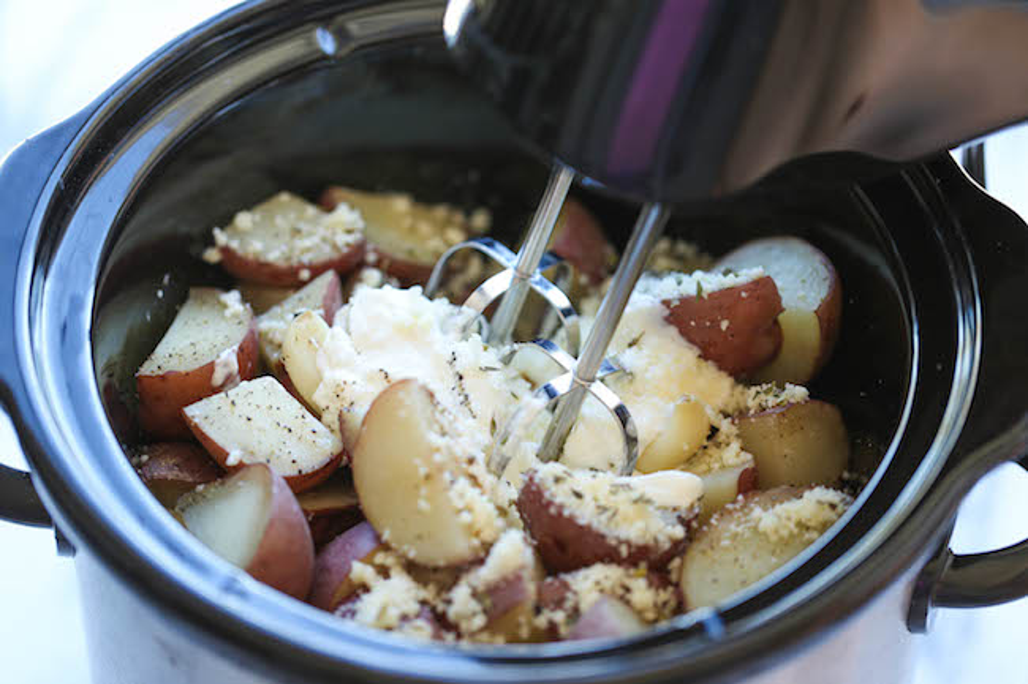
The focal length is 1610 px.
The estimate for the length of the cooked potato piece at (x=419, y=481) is 2.2 inches.
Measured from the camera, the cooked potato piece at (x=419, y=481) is 19.3 inches away.
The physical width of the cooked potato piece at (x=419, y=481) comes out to 1.4 inches.
